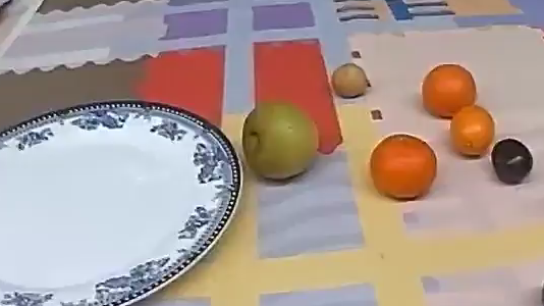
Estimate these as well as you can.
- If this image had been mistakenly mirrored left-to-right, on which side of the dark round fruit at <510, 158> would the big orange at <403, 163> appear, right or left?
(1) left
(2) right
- 2
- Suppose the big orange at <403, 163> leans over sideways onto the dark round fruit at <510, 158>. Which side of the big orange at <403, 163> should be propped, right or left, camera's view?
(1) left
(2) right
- 2
